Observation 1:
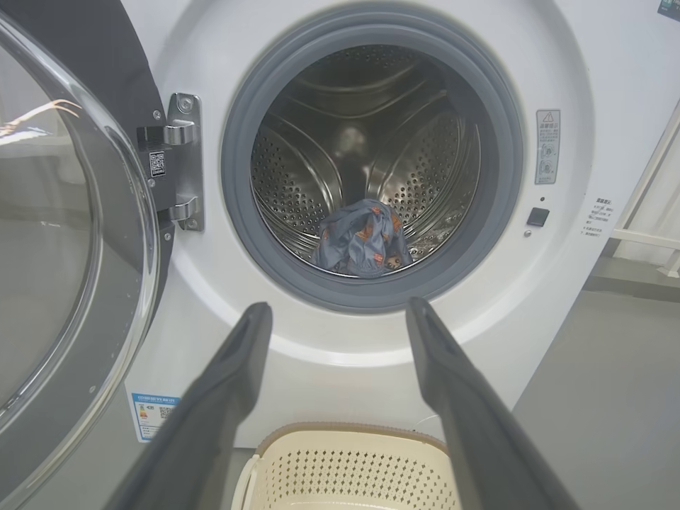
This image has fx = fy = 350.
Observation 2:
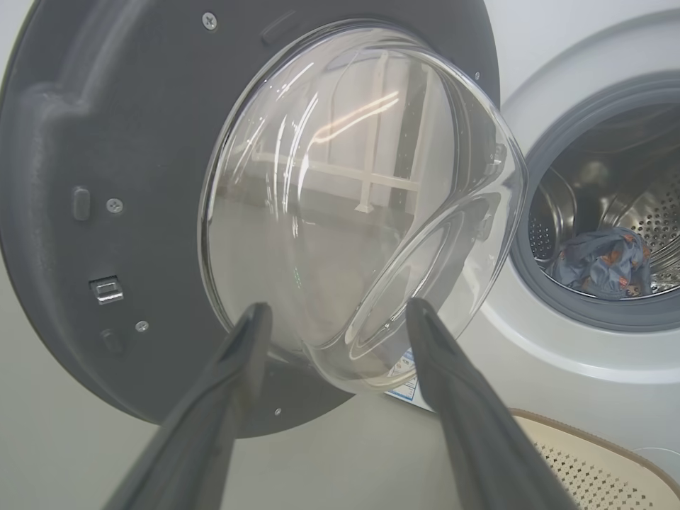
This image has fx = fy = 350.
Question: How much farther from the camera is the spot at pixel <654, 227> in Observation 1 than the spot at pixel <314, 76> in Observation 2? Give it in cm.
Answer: 99.1

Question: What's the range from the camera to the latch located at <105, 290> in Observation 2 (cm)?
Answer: 18.3

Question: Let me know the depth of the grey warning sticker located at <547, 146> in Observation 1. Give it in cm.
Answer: 35.1

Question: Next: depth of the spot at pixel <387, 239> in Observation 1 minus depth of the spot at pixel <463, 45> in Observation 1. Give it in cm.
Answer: 17.9

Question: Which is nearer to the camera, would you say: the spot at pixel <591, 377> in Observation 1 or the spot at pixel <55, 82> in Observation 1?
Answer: spot at pixel <55, 82> in Observation 1

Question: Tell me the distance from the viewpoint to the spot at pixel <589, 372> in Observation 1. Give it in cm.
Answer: 83.2

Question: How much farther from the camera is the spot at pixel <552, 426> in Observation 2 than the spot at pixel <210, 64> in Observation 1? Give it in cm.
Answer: 21.0

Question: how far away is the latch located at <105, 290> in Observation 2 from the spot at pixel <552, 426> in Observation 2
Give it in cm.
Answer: 60.2

